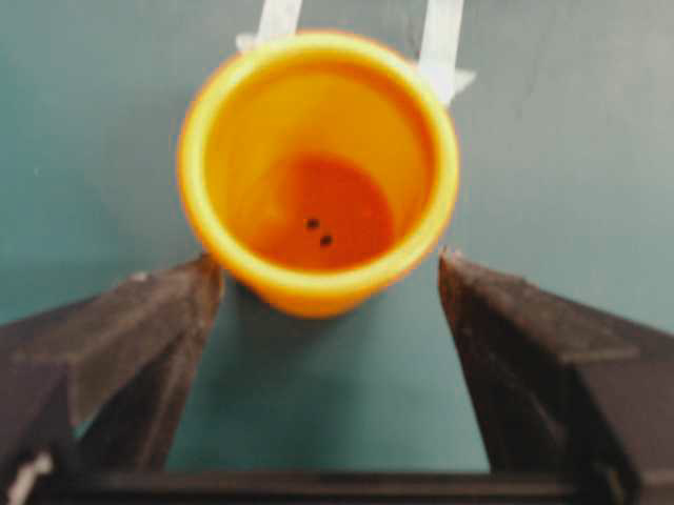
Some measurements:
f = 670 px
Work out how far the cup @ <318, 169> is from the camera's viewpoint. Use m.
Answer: 0.195 meters
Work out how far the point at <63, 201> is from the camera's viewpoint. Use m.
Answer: 0.199 meters
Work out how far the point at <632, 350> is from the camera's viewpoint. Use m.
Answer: 0.088 meters
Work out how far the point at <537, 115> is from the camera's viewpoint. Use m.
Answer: 0.214 meters
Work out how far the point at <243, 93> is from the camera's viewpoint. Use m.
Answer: 0.151 meters
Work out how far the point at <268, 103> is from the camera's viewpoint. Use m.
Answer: 0.162 meters
